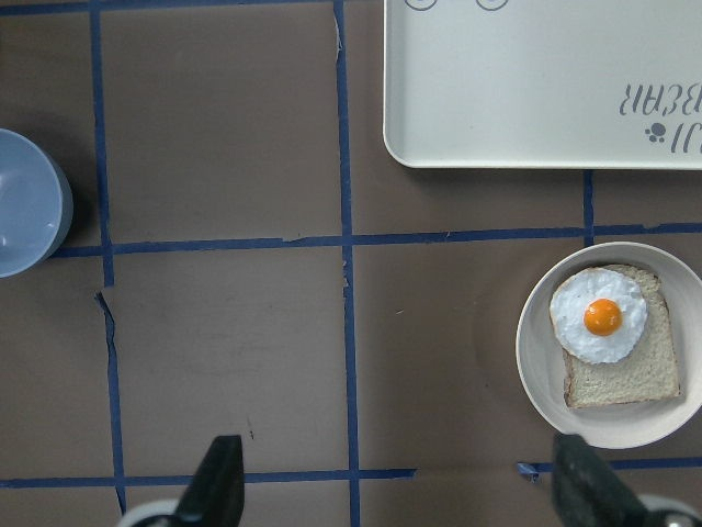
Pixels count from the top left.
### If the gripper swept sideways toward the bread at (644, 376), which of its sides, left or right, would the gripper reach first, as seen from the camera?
left

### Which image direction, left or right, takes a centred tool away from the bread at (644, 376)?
left

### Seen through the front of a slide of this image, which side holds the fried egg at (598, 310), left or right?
right

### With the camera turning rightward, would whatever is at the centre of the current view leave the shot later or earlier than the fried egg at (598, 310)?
earlier

